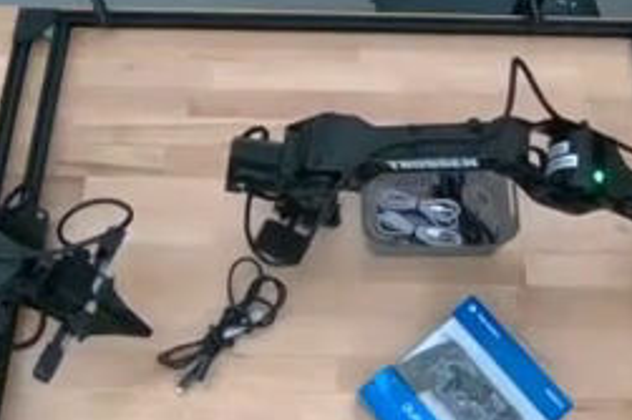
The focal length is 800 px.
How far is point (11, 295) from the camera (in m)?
0.868
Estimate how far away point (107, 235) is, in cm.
91.3
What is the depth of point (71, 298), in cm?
82.4
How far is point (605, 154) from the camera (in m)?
0.820
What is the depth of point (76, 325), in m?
0.871
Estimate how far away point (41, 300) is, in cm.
85.7
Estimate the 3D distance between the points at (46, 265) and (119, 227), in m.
0.089
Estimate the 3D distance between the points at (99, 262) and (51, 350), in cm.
11.6
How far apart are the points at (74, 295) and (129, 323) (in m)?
0.111
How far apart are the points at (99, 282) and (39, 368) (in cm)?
11.5
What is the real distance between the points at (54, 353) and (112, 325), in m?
0.071
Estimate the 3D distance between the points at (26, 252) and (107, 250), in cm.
8.5
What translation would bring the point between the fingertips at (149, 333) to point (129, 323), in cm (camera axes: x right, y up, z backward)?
-2.4, 1.1, -0.2
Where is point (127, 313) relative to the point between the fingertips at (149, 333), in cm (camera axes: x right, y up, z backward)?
-2.3, 2.6, 1.3
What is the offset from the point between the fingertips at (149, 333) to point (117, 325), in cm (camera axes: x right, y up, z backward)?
-3.1, 1.3, 2.2
